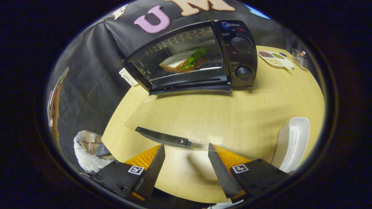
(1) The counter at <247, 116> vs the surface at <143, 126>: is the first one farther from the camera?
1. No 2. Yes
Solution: 1. No
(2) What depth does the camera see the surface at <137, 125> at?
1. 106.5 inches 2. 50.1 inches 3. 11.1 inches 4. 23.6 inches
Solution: 3. 11.1 inches
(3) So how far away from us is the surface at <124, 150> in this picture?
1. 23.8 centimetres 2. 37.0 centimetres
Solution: 1. 23.8 centimetres
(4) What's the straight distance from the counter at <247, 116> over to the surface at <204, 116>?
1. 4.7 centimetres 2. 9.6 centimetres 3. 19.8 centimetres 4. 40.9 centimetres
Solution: 2. 9.6 centimetres
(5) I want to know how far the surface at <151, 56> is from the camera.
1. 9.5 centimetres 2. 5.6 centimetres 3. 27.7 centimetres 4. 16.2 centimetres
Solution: 3. 27.7 centimetres
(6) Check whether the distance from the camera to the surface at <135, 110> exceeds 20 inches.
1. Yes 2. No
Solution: 2. No
